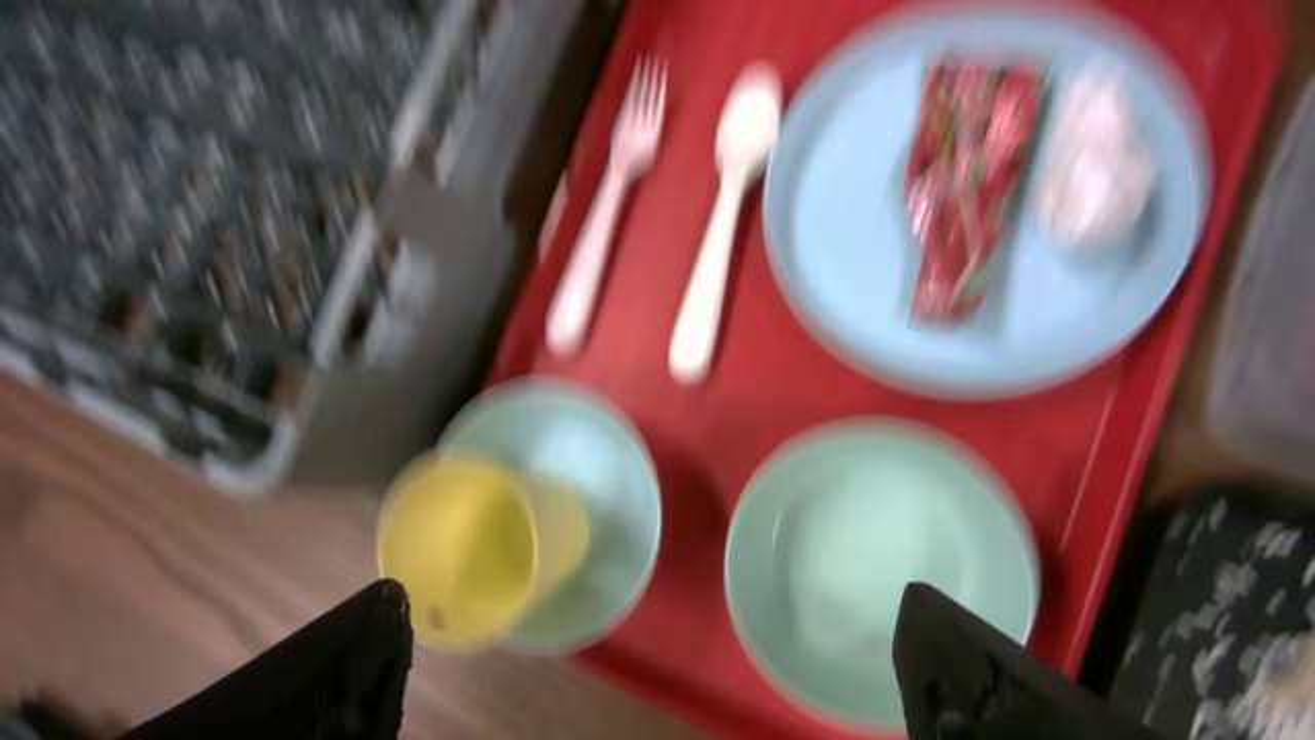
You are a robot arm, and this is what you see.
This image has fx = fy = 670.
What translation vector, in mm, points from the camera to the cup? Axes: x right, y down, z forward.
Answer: (-73, 68, 288)
